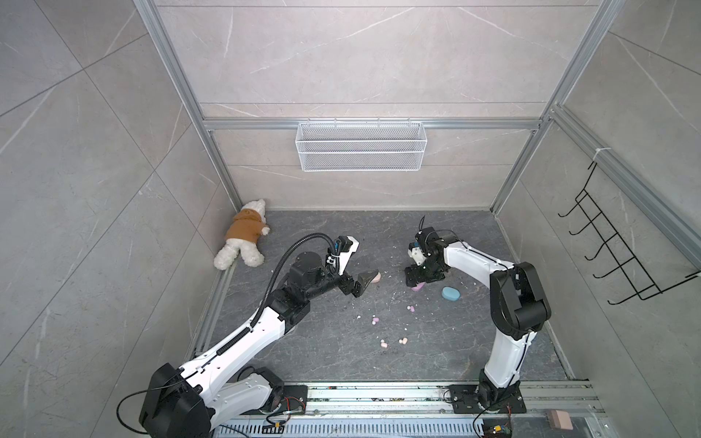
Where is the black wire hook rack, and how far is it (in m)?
(584, 199), 0.785 m
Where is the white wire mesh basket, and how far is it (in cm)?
(408, 139), 94.1 cm
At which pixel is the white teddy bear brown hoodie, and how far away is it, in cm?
(246, 227), 107.0 cm
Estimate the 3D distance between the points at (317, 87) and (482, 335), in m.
0.965
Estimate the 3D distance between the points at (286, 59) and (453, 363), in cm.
105.1
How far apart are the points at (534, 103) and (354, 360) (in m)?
1.041
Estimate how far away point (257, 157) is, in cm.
106.2
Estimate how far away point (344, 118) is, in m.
0.929
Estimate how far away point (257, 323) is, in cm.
51.5
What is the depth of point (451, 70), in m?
0.819
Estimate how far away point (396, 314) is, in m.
0.917
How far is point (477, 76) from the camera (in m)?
0.836
